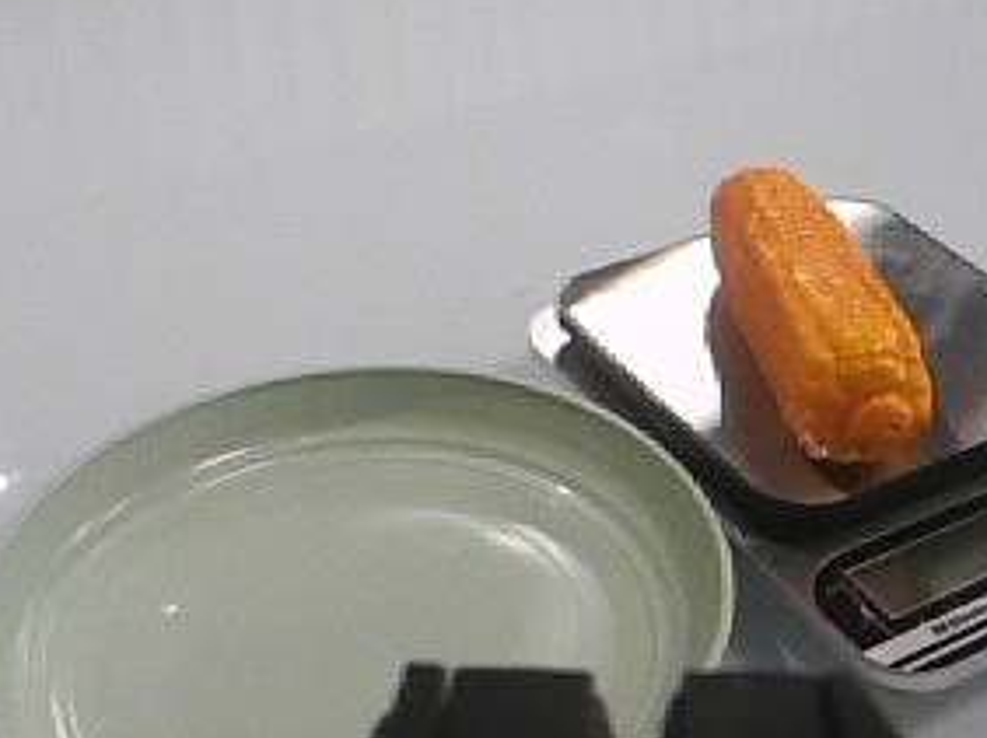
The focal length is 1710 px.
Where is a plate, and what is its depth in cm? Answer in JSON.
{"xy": [197, 624], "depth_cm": 46.8}
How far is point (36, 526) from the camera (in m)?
0.470
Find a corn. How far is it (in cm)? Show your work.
Position in the image: (827, 327)
Edges: (751, 344), (882, 278)
Size in the image = sqrt((882 - 751)**2 + (344 - 278)**2) = 147 px
Actual size ~ 4.2 cm
Distance from the camera = focal length * actual size / size in the image = 1710 * 4.2 / 147 = 48.9 cm
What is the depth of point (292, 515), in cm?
50.7
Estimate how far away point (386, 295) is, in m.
0.627
